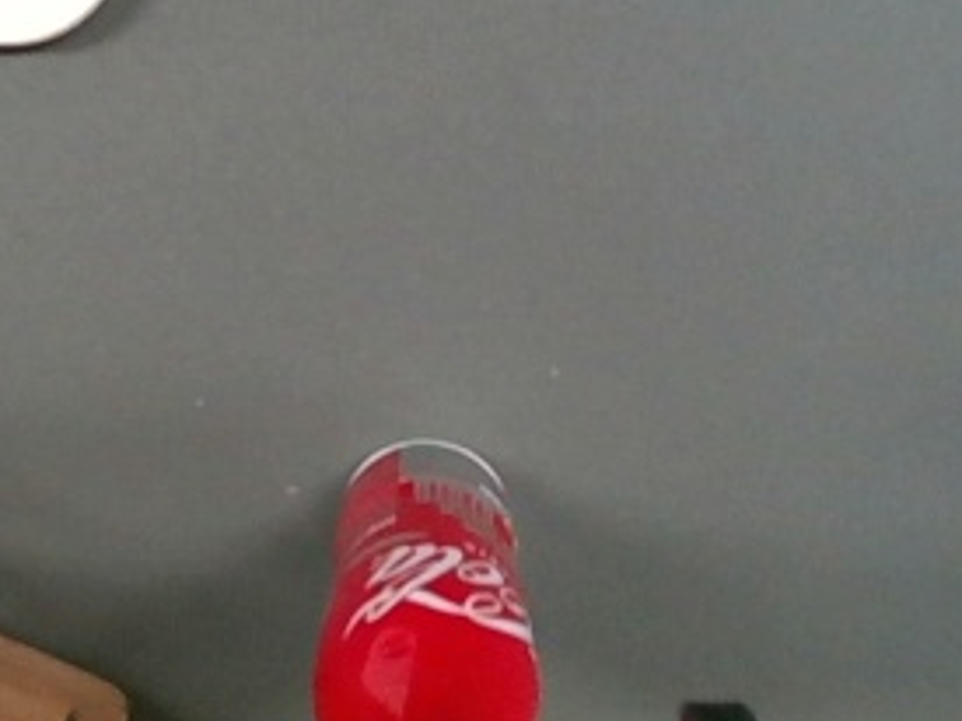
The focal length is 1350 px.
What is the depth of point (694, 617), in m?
0.42
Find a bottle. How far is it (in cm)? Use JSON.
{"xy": [425, 691], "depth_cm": 28.6}
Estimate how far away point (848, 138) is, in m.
0.39
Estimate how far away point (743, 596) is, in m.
0.42
